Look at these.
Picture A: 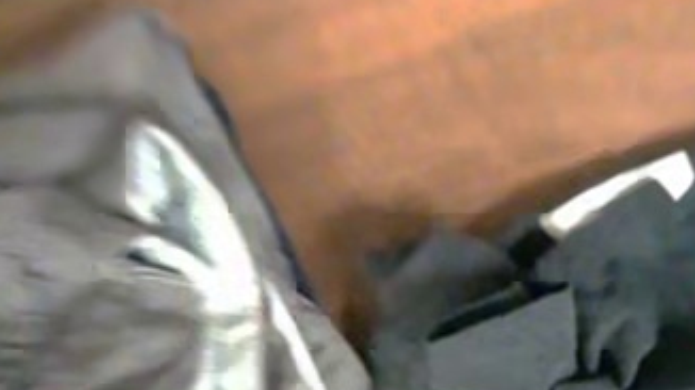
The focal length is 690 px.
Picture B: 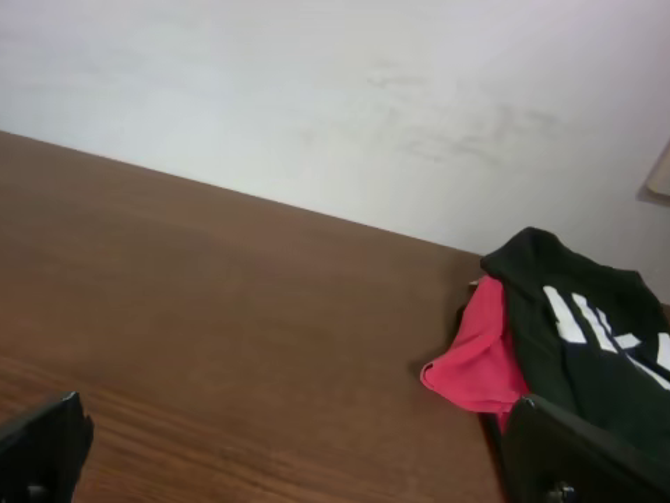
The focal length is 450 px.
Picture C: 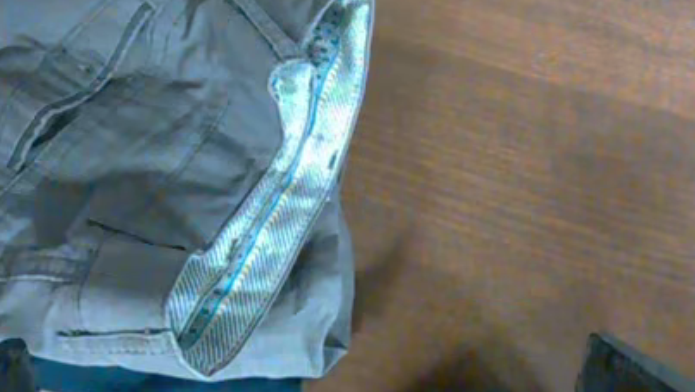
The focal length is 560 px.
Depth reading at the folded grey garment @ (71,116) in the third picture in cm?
26.0 cm.
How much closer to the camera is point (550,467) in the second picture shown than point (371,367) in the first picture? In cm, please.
27.7 cm.
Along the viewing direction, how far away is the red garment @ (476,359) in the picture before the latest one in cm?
39.6 cm.
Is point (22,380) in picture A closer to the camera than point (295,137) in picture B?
Yep.
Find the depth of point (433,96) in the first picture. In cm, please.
38.7 cm.
